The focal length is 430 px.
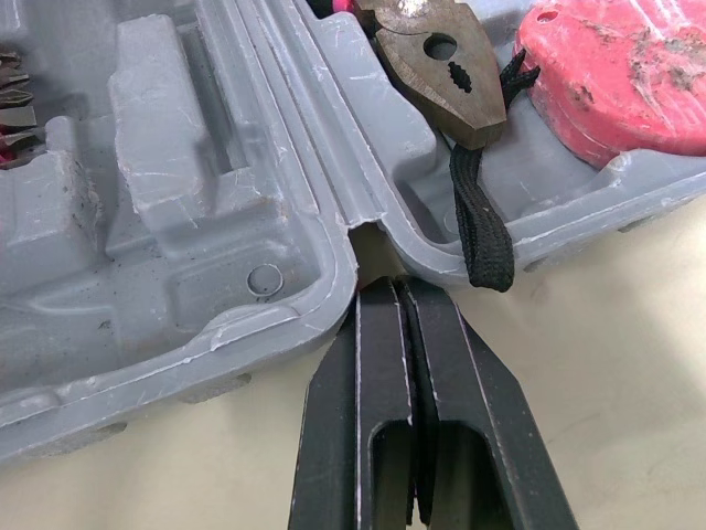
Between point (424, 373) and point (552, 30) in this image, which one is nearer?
point (424, 373)

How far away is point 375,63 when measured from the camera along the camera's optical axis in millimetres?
109

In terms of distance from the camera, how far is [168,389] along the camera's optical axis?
73 millimetres

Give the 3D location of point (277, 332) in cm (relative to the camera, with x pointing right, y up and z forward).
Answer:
(-1.3, -1.1, 7.6)

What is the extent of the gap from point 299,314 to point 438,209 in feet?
0.15

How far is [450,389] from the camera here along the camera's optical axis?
2.38 inches

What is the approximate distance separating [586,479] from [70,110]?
17.1cm

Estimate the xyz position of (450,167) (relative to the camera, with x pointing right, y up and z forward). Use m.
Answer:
(0.023, 0.023, 0.101)

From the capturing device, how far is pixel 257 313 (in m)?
0.08

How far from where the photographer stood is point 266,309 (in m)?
0.08

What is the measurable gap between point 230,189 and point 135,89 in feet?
0.12

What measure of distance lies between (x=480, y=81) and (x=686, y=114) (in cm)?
4.4

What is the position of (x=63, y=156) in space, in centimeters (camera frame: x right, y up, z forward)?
(-7.2, 2.8, 10.8)

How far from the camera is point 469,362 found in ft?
0.21

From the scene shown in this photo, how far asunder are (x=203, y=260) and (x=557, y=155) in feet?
0.29

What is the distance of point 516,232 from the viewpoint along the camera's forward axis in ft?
0.28

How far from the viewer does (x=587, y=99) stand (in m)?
0.10

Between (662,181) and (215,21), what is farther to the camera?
(215,21)

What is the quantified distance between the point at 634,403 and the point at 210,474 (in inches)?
4.03

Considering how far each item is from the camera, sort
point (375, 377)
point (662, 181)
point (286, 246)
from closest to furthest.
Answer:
point (375, 377) < point (662, 181) < point (286, 246)

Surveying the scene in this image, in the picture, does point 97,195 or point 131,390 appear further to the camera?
point 97,195

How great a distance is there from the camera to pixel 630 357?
0.11 metres

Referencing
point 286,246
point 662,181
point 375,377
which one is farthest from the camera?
point 286,246
